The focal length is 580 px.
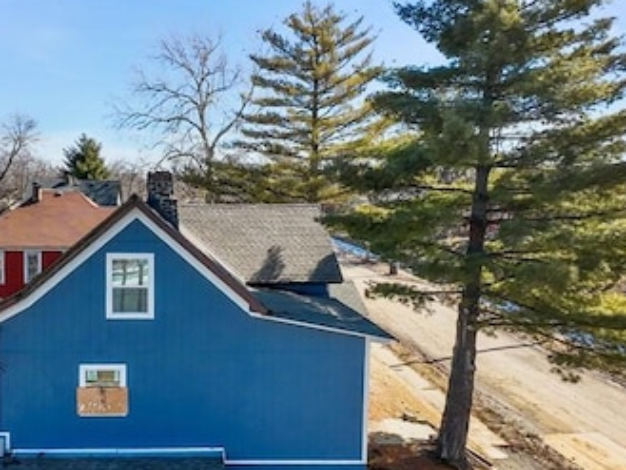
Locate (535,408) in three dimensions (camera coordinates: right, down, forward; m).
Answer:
(6.48, 5.22, 19.19)

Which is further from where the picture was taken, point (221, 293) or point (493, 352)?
point (493, 352)

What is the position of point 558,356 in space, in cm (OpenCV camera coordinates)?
(464, 238, 1255)

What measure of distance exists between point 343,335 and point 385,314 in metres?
18.2

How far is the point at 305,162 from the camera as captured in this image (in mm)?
29736

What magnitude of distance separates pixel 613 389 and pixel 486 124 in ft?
45.2

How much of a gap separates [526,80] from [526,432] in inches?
394

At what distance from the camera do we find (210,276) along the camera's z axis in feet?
35.1

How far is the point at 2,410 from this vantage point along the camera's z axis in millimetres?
10081

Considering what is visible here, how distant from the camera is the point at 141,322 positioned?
34.6ft

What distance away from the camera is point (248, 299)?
1084 centimetres

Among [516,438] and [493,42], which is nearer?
[493,42]

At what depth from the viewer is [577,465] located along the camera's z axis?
15626 millimetres

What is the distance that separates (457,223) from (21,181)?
51720 mm

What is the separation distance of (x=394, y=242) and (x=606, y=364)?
14.3ft

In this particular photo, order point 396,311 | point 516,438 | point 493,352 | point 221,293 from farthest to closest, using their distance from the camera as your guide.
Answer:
1. point 396,311
2. point 493,352
3. point 516,438
4. point 221,293

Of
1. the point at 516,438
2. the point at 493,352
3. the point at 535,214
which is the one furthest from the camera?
the point at 493,352

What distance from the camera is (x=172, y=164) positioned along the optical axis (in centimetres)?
3568

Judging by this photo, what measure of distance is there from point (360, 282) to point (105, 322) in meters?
25.9

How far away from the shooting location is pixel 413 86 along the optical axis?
13155 millimetres

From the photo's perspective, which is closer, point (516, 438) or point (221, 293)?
point (221, 293)

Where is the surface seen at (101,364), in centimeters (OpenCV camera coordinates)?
(-400, 246, 1046)

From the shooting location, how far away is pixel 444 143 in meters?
11.2
